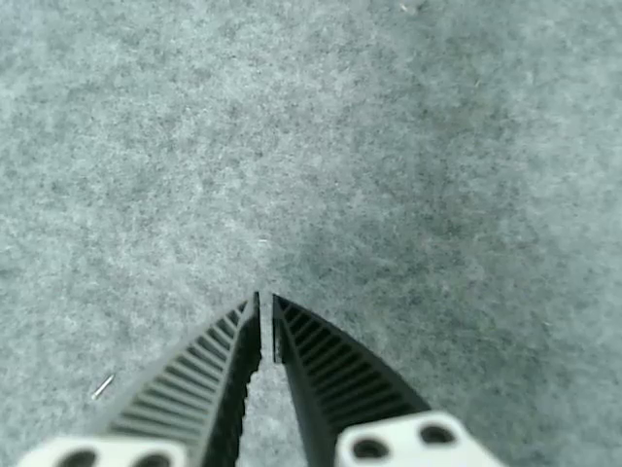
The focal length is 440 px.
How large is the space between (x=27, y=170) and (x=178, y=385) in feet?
0.375

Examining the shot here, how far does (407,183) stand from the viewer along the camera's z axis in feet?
0.515

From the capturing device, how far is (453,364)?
0.153 m

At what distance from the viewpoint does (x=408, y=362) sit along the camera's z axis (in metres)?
0.153

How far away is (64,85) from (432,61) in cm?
13.4

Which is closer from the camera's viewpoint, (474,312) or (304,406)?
(304,406)

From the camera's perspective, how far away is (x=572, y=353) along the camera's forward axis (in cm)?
15.3

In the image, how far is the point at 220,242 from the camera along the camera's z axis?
15.5cm

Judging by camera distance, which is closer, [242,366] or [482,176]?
[242,366]

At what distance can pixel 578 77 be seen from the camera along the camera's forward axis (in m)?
0.160

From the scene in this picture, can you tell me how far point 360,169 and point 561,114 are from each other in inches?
2.97

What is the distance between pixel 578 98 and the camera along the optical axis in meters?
0.160

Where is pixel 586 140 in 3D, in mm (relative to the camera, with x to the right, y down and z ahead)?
(100, -33, 158)

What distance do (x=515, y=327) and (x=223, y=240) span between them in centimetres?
10.7

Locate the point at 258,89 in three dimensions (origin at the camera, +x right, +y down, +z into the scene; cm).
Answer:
(-1.9, -5.2, 16.0)

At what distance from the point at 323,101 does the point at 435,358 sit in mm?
99

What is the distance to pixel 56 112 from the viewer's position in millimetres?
159

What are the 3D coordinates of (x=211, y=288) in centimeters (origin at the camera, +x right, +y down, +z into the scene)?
(-3.4, 1.9, 15.4)

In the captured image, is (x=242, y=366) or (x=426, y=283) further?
(x=426, y=283)

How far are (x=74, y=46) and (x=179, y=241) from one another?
0.082 meters

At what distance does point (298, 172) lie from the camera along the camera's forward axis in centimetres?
15.7
